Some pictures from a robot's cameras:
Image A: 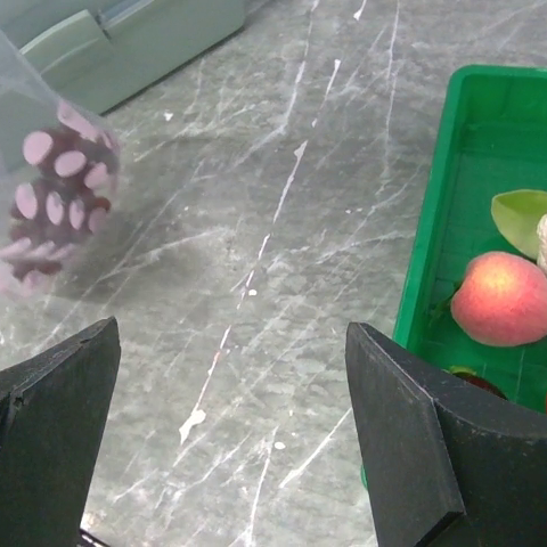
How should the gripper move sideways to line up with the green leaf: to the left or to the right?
right
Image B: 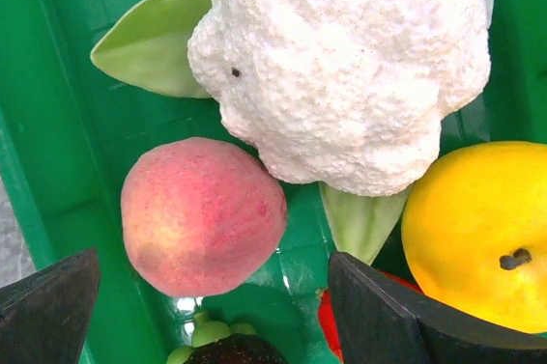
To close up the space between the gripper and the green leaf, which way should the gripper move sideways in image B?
left
